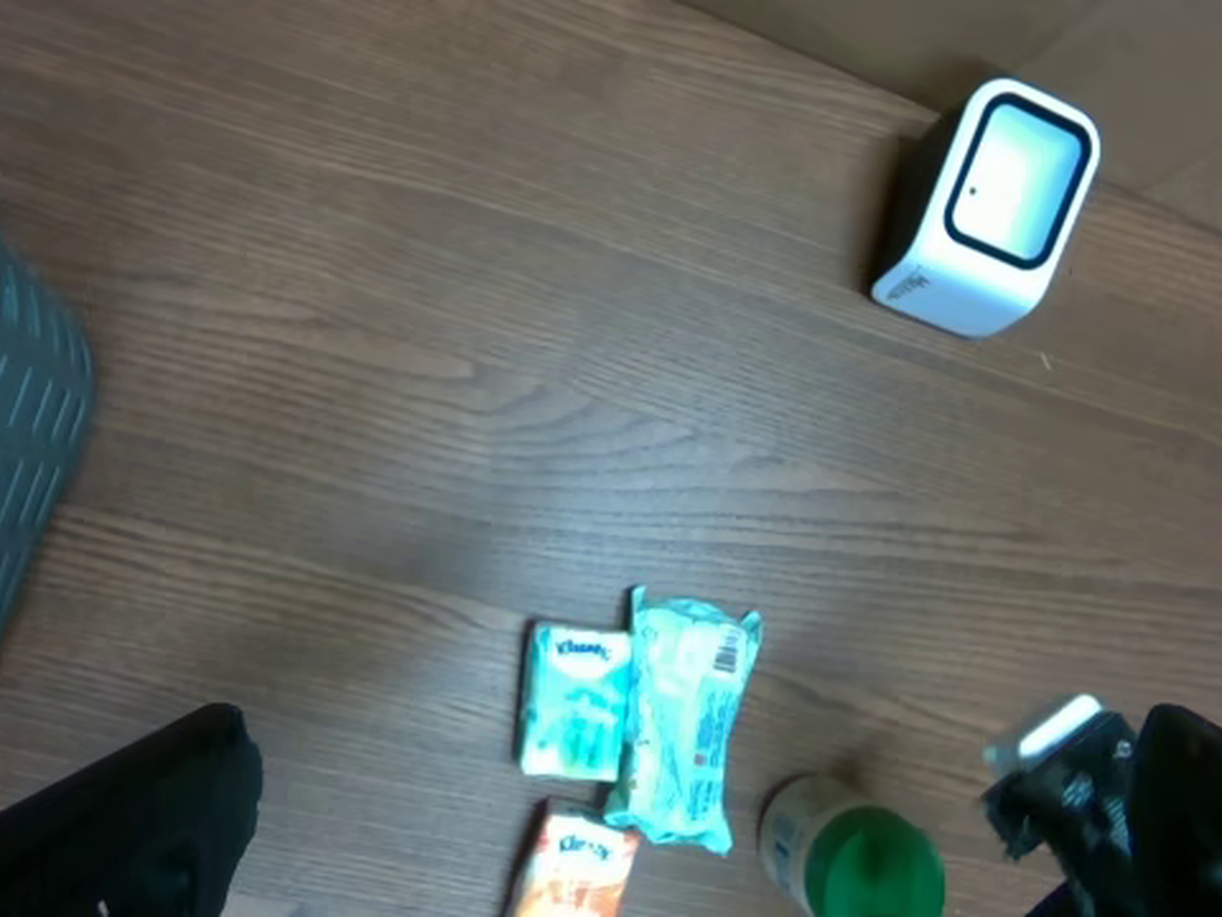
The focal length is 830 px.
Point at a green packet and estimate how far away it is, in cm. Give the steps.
Location: (696, 648)
Edge pixels: (664, 841), (698, 602)
Span in pixels = √((698 − 664)² + (841 − 602)²) = 241 px
Real span ≈ 12.4 cm
Depth = focal length × real span / span in pixels = 830 × 12.4 / 241 = 42.7 cm
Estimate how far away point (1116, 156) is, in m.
0.547
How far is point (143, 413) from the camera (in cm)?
40.5
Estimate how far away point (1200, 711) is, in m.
0.553
